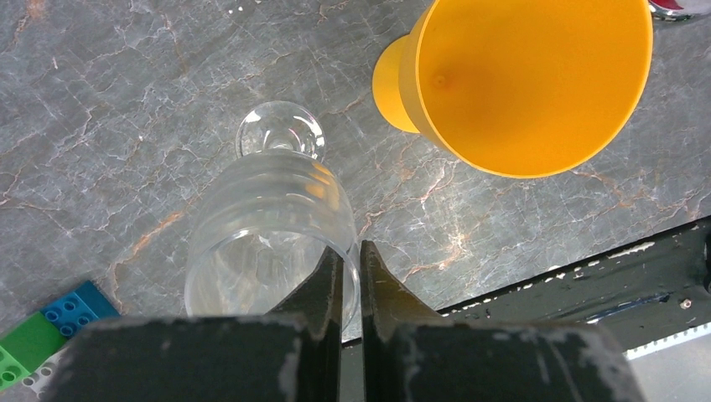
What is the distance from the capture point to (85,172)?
27.4 cm

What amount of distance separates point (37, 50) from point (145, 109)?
77 millimetres

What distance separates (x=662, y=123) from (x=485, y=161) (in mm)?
271

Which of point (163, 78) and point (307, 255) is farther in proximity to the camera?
point (163, 78)

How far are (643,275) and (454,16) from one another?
1.079 ft

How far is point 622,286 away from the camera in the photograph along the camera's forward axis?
35.0 centimetres

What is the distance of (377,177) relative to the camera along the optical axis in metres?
0.298

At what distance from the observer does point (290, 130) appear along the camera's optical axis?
280mm

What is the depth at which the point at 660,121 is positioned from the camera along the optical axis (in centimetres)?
30.9

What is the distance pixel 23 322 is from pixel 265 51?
27.0cm

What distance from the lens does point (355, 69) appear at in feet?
0.899

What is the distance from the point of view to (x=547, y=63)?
16.8 centimetres

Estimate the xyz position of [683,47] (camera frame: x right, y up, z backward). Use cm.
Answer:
(26.4, 12.7, -29.4)

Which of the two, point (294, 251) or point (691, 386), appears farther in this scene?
point (691, 386)

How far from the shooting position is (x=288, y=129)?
0.918 feet

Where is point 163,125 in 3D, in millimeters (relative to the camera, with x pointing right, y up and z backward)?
(-149, 58, -271)

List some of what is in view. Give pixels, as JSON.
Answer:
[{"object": "clear wine glass", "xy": [272, 218]}]

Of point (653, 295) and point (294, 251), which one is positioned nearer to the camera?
point (294, 251)
